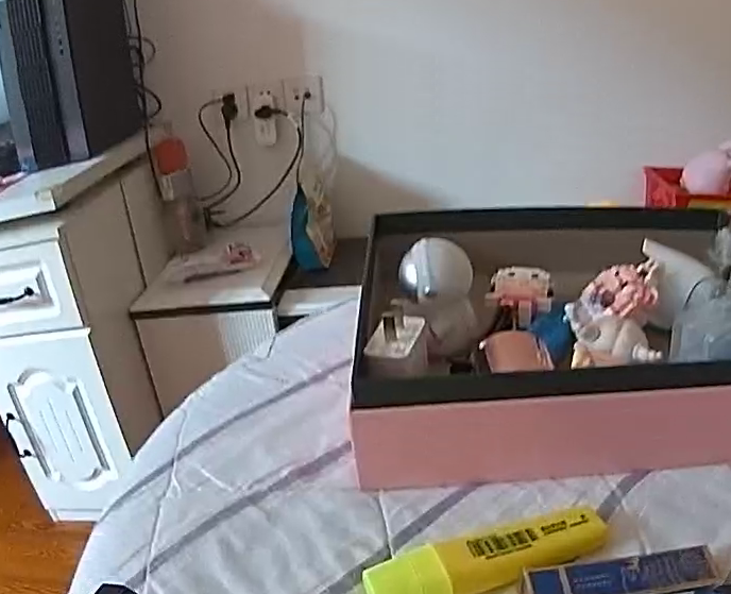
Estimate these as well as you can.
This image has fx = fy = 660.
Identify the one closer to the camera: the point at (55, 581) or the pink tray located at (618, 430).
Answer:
pink tray located at (618, 430)
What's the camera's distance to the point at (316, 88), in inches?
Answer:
56.4
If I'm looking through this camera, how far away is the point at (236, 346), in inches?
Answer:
50.0
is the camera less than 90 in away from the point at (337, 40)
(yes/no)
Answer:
yes
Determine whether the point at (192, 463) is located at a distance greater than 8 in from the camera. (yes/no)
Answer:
yes
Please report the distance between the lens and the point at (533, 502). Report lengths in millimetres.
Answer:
280
